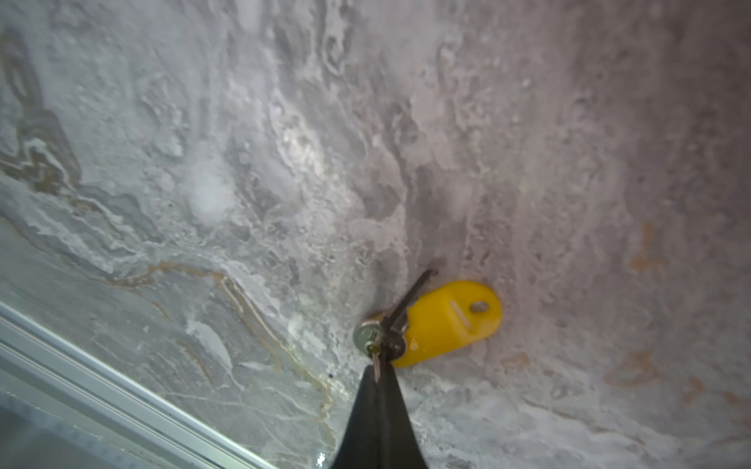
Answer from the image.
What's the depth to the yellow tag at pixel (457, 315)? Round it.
8 centimeters.
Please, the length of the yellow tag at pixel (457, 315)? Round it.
3 centimeters.
